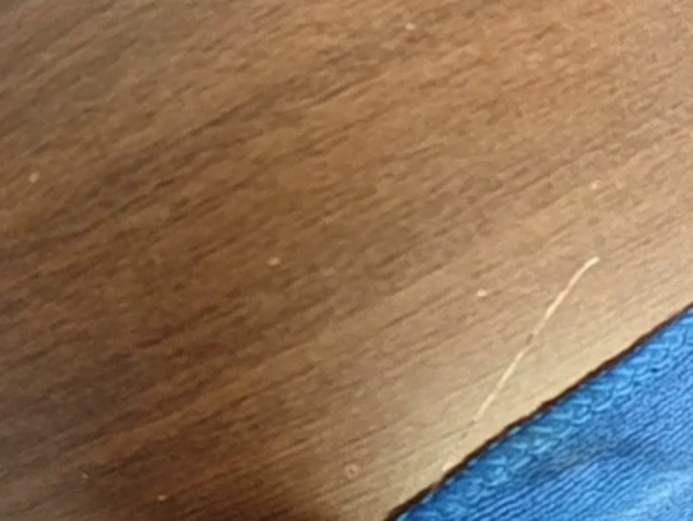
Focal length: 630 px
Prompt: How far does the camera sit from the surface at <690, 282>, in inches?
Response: ~4 inches

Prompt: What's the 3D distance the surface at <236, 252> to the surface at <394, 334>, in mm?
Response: ~27 millimeters

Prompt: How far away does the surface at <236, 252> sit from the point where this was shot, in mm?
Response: ~92 millimeters

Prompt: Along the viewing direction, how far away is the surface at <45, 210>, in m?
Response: ~0.09 meters

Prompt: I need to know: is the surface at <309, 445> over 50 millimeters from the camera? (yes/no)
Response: yes

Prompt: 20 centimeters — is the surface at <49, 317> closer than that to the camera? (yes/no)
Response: yes

